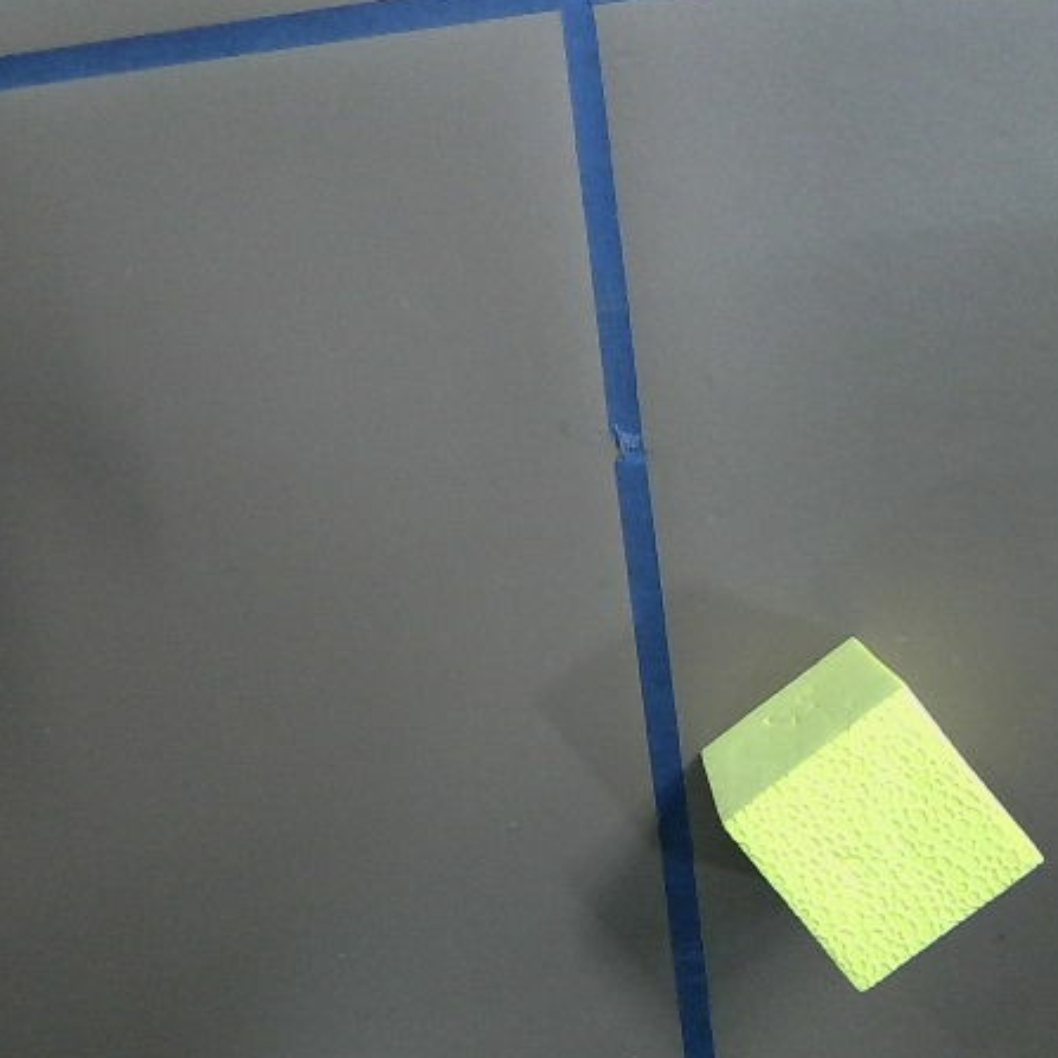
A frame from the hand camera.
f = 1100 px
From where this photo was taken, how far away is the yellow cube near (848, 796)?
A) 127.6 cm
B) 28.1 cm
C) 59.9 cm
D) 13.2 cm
B) 28.1 cm
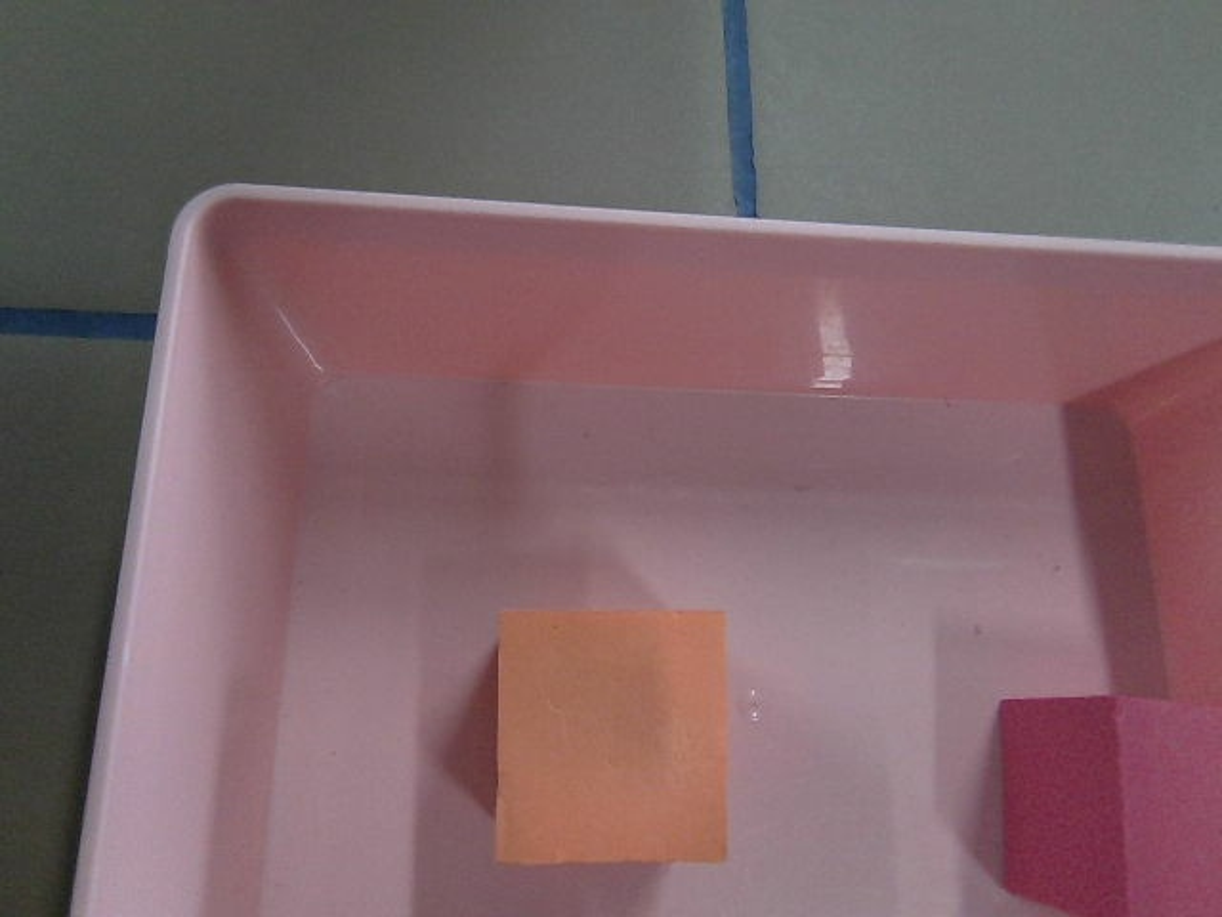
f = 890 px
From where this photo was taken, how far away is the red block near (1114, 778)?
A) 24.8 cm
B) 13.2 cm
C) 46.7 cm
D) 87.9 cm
A) 24.8 cm
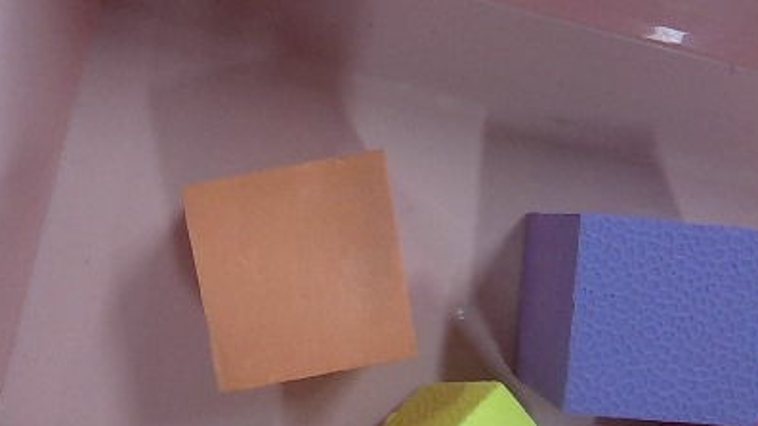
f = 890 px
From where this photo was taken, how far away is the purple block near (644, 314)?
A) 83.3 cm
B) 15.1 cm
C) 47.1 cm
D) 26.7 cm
D) 26.7 cm
